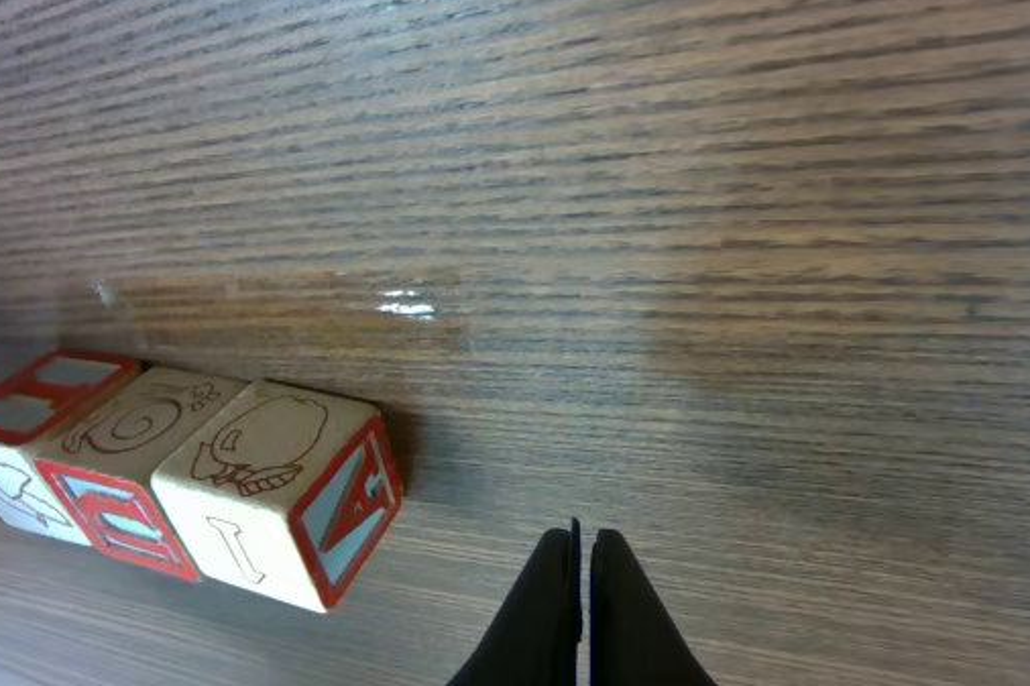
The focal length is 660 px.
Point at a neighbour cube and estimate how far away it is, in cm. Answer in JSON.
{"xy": [279, 493], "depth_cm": 11.3}
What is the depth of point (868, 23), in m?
0.071
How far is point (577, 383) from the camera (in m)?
0.112
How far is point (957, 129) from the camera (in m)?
0.074
